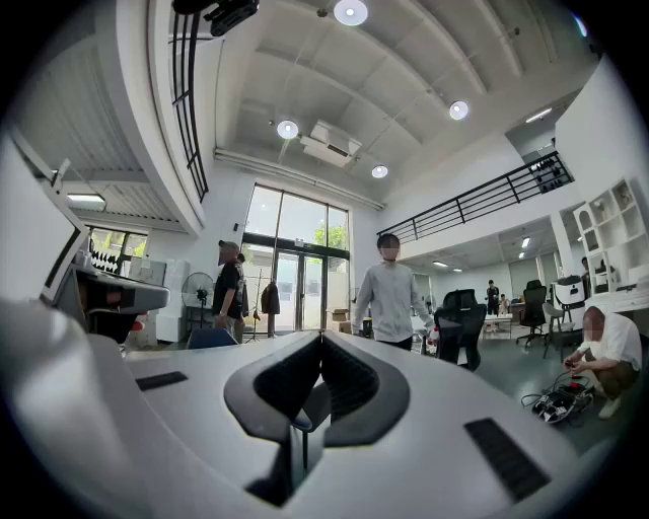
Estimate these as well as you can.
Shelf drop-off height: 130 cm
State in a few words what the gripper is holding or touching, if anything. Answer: Nothing that can be seen
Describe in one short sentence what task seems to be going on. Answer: No clear manipulation task is visible, but a person at the right is crouching and handling a pile of cables and equipment.
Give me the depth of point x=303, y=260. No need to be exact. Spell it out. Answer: four hundred ninety-seven centimetres
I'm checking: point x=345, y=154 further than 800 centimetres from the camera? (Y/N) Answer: N
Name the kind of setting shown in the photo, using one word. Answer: Office
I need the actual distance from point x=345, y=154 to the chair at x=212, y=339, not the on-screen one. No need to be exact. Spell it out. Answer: four hundred eighty-seven centimetres
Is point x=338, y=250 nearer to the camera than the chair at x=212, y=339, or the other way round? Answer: the chair at x=212, y=339
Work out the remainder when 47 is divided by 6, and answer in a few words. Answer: The remainder is 5
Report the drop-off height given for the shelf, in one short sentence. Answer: The shelf drop-off height is 130 cm.
